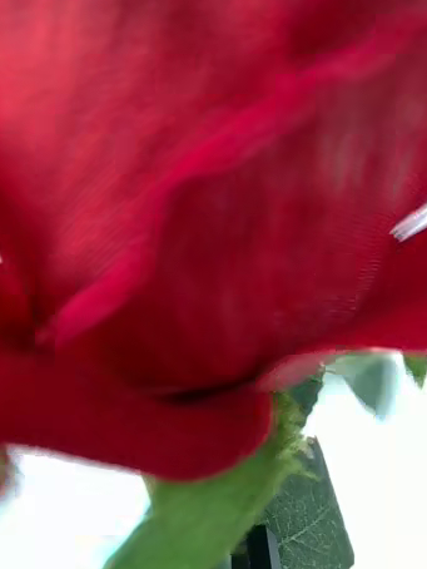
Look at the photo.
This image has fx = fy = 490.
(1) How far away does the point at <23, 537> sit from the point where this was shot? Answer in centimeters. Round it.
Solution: That's 43 cm.
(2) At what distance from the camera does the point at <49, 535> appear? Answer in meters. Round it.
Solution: Close to 0.42 m.
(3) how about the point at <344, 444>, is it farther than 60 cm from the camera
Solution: Nope.
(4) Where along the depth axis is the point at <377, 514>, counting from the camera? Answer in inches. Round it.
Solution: Approximately 12 in.
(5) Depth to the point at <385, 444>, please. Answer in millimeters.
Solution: I'd estimate 314 mm.
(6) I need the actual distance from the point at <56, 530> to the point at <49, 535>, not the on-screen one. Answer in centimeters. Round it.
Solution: I get 1 cm.
